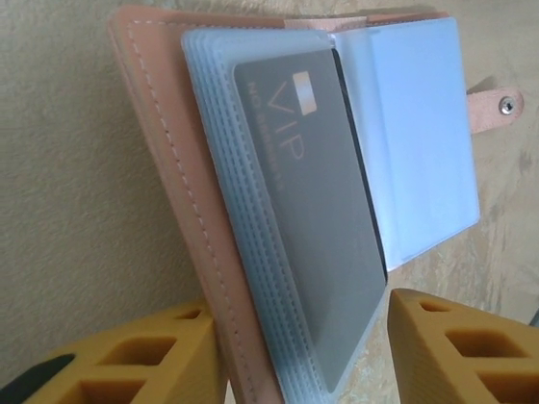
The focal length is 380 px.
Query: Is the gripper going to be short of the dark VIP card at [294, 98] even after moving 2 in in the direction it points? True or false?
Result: false
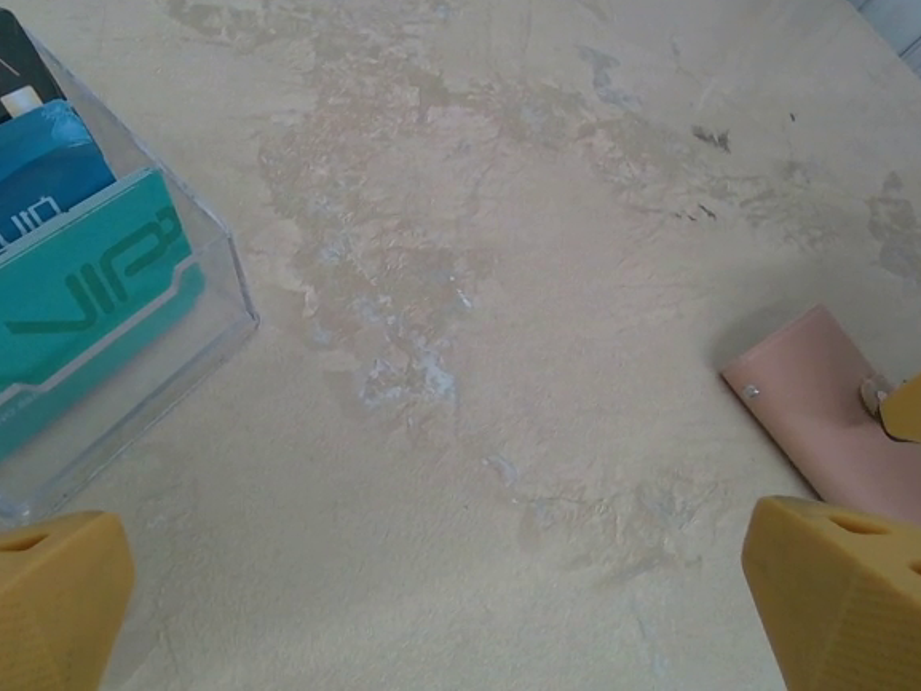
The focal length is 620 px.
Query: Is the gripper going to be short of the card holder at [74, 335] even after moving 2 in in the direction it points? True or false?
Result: true
